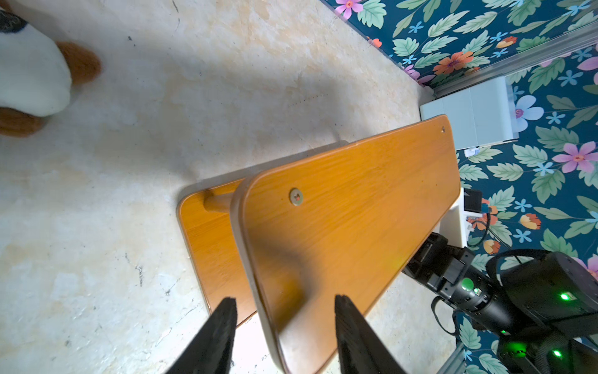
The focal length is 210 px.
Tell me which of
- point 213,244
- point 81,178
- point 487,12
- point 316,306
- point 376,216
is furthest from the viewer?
point 487,12

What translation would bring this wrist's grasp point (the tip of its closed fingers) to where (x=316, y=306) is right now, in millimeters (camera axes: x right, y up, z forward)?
(13, -2, 4)

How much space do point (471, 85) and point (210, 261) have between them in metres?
0.839

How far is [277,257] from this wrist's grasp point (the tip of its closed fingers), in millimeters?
24

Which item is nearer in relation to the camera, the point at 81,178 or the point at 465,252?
the point at 81,178

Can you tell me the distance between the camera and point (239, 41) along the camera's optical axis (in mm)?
260

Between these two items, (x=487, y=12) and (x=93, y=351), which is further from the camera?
(x=487, y=12)

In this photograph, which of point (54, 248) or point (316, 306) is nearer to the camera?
point (316, 306)

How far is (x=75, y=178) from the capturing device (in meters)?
0.160

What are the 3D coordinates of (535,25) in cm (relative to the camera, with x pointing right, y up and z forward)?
(56.6, 34.9, 47.9)

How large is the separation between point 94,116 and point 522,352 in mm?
485

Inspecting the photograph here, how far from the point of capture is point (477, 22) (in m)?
0.466

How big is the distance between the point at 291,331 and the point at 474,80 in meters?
0.848

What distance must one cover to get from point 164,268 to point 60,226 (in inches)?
3.11

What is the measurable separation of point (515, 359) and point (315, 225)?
0.328 metres

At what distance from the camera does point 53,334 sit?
0.481 ft

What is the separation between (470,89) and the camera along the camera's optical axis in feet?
1.636

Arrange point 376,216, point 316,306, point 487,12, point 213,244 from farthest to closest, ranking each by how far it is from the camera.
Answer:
point 487,12
point 213,244
point 376,216
point 316,306

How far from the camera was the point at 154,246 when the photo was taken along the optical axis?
187mm

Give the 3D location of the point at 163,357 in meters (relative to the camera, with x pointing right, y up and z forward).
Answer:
(-0.111, -0.140, 0.183)

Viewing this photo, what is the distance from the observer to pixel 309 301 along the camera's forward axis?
0.319 ft

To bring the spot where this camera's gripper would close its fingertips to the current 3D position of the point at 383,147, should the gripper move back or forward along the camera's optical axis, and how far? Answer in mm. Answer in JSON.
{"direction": "forward", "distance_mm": 57}

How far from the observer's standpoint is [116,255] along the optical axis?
171mm

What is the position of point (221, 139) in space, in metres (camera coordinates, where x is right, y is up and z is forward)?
(-0.076, 0.051, 0.234)

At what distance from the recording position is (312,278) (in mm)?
100

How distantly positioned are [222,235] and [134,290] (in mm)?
82

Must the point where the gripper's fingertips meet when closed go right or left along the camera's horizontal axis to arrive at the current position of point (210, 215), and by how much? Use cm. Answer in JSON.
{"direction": "left", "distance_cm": 8.0}
